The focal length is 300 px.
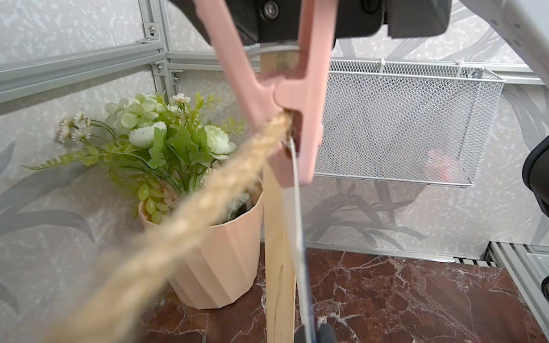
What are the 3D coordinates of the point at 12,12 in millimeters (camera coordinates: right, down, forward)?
(-300, -174, 392)

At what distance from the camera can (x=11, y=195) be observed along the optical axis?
16.06 inches

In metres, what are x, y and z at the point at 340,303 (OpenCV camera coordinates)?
(0.124, 0.228, 0.544)

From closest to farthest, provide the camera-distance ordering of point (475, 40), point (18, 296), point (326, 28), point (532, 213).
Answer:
point (326, 28) → point (18, 296) → point (475, 40) → point (532, 213)

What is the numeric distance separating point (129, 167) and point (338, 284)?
0.412 metres

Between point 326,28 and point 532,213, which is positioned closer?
point 326,28

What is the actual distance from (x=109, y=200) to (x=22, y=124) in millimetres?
176

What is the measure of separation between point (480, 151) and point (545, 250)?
30.2 centimetres

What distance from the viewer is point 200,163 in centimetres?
49.3

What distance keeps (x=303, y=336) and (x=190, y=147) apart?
0.408 m

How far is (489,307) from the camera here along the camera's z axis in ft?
1.655

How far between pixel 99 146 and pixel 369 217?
21.56 inches

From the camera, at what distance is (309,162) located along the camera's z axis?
0.292 feet

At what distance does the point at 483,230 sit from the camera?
25.20 inches

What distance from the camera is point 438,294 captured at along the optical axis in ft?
1.768

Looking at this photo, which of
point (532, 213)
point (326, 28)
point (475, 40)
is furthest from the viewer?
point (532, 213)

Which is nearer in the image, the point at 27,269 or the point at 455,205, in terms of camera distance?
the point at 27,269

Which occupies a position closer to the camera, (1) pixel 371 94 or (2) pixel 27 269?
(2) pixel 27 269

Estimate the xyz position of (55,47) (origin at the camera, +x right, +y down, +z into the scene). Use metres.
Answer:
(-0.288, -0.155, 0.444)

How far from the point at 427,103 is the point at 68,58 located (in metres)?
0.570

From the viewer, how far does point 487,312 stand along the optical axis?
0.498 m

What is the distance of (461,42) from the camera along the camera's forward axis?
0.497 meters

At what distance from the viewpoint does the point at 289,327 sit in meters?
0.296
